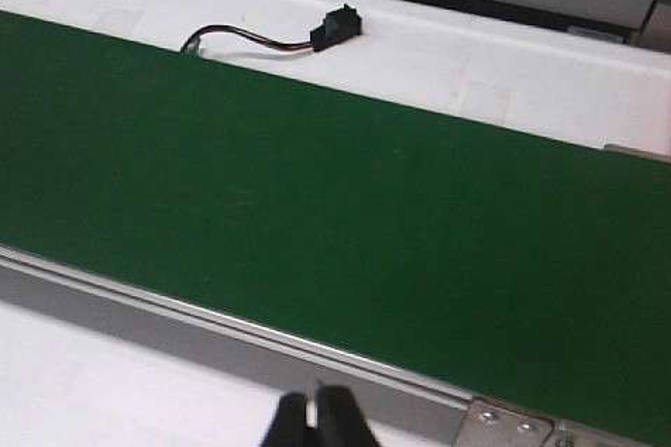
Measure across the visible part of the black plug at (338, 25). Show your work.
Actual span ≈ 4.0 cm
Edges: (310, 39), (358, 17)
Span in the image = √((358 - 310)² + (39 - 17)²) = 53 px
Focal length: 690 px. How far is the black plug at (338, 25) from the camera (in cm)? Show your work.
Depth = focal length × actual span / span in the image = 690 × 4.0 / 53 = 52.1 cm
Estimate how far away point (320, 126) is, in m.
0.369
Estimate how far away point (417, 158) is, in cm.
35.5
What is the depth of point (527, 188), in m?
0.344
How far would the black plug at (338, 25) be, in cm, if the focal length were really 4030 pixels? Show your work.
Depth = focal length × actual span / span in the image = 4030 × 4.0 / 53 = 304.2 cm
